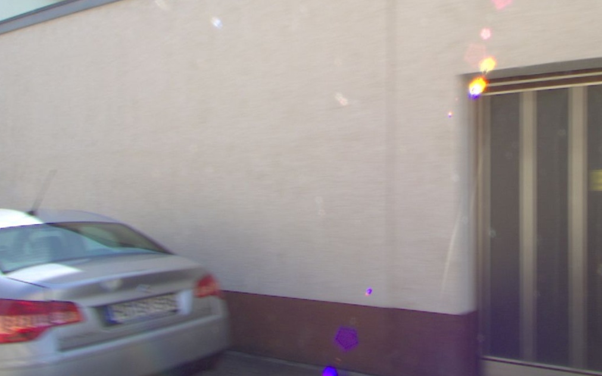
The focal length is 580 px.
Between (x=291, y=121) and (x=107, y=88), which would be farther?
(x=107, y=88)

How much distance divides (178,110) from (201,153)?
1.96 feet

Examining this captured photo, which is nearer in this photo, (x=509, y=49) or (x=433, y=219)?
(x=509, y=49)

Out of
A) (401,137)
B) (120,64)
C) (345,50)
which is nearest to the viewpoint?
(401,137)

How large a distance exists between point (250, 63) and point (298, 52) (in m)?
0.59

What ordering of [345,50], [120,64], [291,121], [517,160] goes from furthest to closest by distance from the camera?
[120,64] → [291,121] → [345,50] → [517,160]

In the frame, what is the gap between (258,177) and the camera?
595 cm

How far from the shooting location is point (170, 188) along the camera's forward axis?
683 centimetres

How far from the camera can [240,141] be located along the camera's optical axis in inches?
241

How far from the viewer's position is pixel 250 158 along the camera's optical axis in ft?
19.8

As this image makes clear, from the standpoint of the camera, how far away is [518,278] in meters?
4.48

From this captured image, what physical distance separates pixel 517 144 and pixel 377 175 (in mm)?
1221

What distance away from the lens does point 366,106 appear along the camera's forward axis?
5.13m

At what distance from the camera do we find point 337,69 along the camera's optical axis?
5.32 m

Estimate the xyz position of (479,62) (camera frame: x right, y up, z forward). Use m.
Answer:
(1.40, 0.96, 4.45)

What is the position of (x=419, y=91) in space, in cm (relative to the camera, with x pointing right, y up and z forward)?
(99, 78, 480)

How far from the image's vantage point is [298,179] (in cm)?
562

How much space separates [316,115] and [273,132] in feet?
1.79

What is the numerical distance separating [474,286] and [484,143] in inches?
45.2

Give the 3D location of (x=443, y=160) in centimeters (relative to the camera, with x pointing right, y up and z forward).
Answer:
(115, 22, 463)

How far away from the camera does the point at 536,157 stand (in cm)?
440

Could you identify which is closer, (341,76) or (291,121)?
(341,76)

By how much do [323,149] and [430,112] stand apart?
3.68 ft
